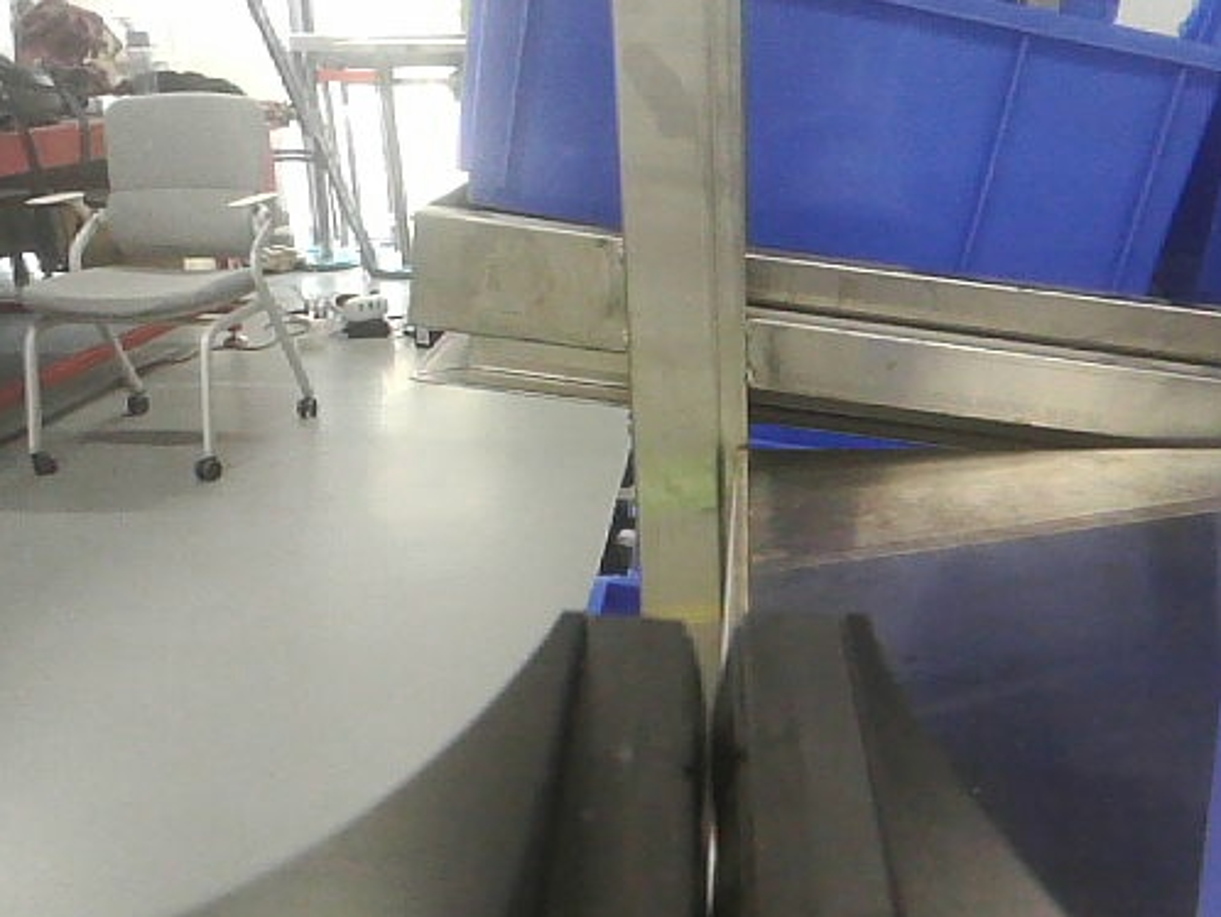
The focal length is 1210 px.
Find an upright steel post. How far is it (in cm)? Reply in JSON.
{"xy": [680, 248], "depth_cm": 61.6}
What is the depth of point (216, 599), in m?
2.08
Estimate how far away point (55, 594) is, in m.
2.12
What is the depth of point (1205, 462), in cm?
62.5
